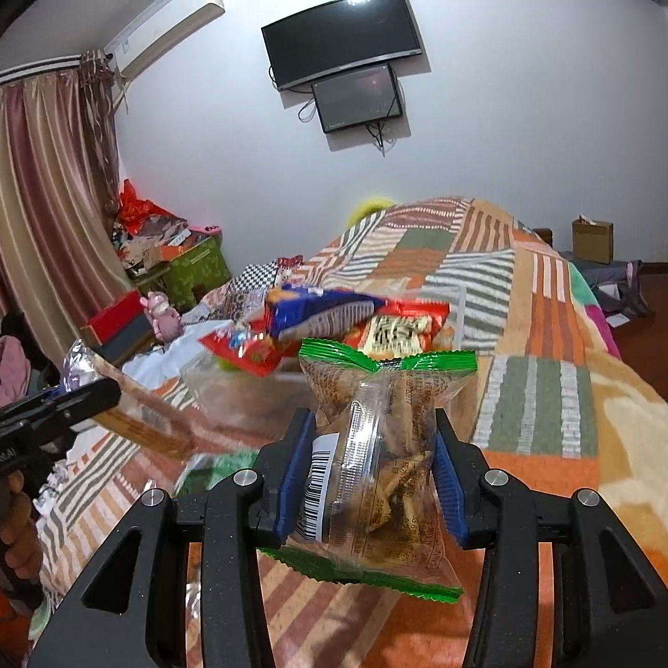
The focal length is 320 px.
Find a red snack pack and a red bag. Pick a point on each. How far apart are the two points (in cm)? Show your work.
Red snack pack: at (403, 328), depth ~ 24.8 cm
Red bag: at (134, 209), depth ~ 156.3 cm
Gap across the image ~ 178.9 cm
Depth gap = 156.3 - 24.8 = 131.5 cm
Total distance = sqrt(gap across the image**2 + depth gap**2) = sqrt(178.9**2 + 131.5**2) = 222.0 cm
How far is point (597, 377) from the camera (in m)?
0.239
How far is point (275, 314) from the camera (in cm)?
22.5
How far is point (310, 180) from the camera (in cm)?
150.2
